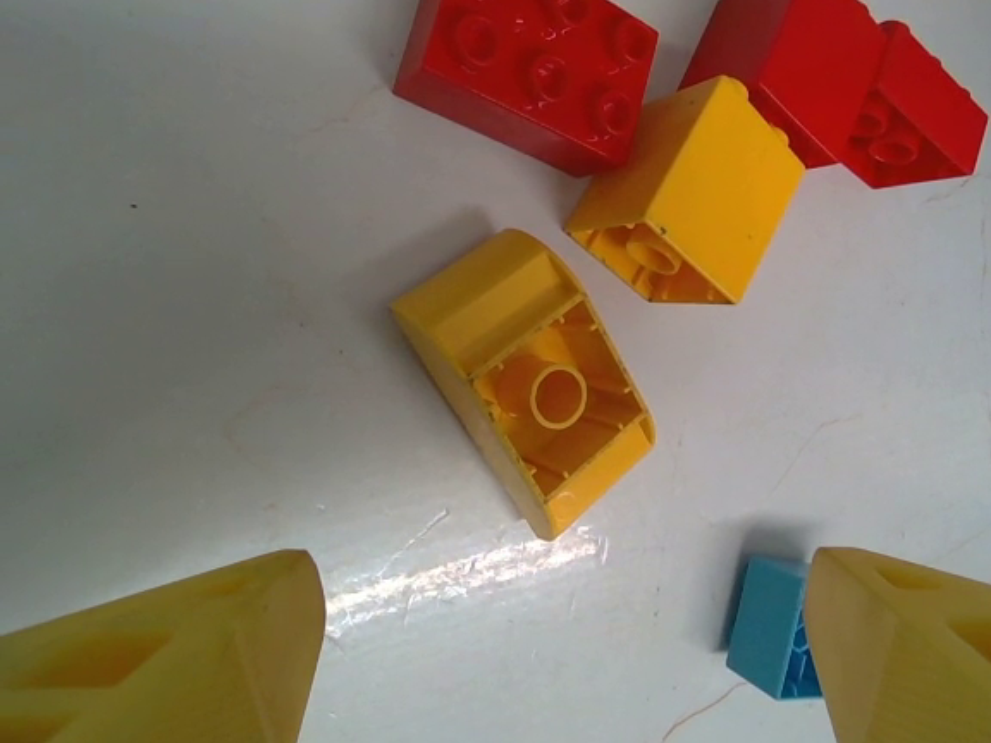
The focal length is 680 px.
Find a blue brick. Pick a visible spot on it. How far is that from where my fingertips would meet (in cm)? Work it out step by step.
Where the fingertips would meet: at (562, 584), depth ≈ 9.4 cm
Blue brick: at (769, 625), depth ≈ 18.1 cm
Ahead = object depth - fingertip depth = 18.1 - 9.4 = 8.7 cm
Right of the fingertips ≈ 5.7 cm
Down from the fingertips ≈ 4.4 cm
Total distance = √(ahead² + right² + down²) = √(8.7² + 5.7² + 4.4²) = 11.3 cm
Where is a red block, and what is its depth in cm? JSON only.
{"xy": [845, 67], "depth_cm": 16.1}
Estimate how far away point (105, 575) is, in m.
0.118
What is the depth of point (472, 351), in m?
0.128
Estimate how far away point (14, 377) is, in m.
0.110
